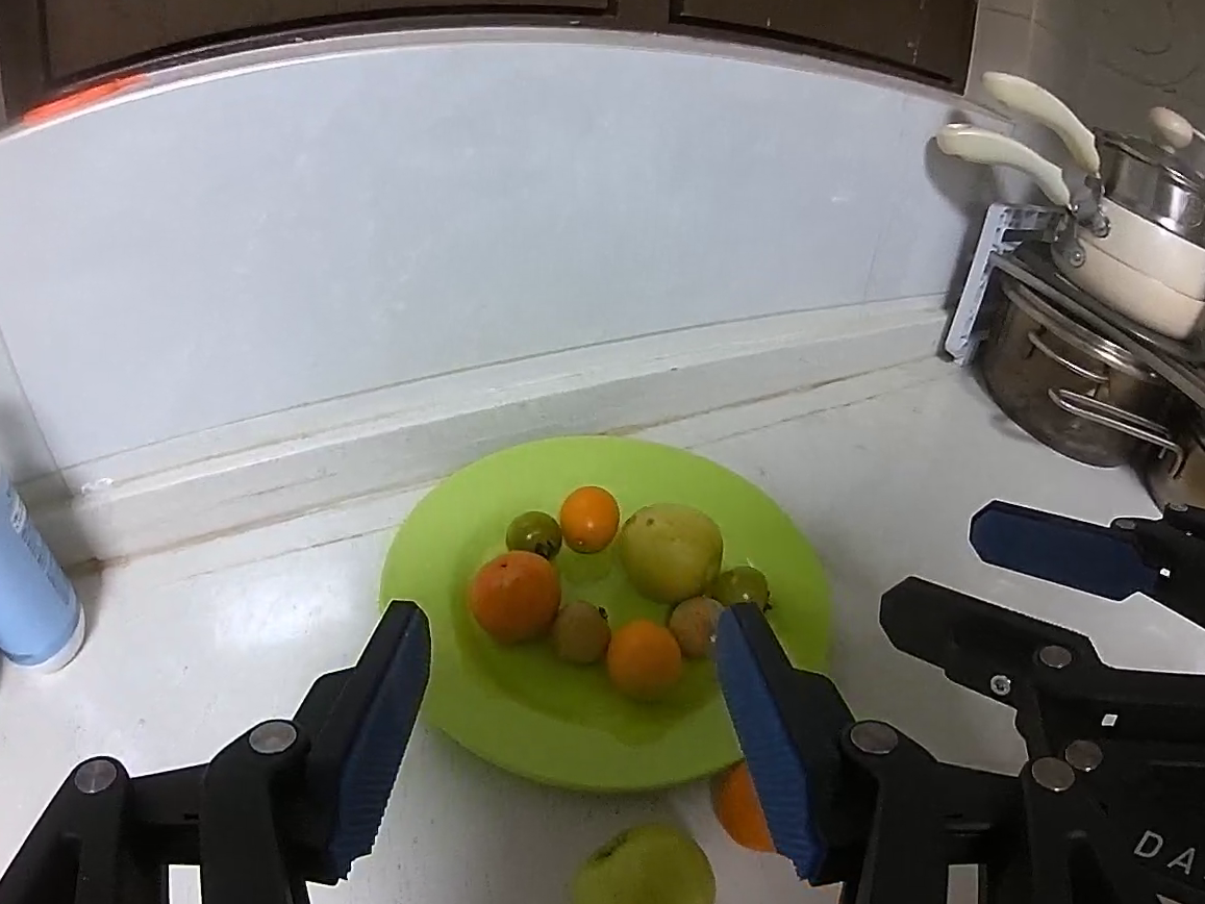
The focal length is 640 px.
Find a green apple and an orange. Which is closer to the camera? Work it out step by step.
Green apple: at (646, 889), depth ≈ 17.1 cm
Orange: at (513, 593), depth ≈ 27.9 cm
Compare the depths: 17.1 < 27.9
Closer to the camera: green apple
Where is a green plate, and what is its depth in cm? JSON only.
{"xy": [548, 720], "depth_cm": 25.5}
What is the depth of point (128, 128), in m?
0.21
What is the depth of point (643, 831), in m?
0.19
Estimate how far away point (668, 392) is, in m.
0.43
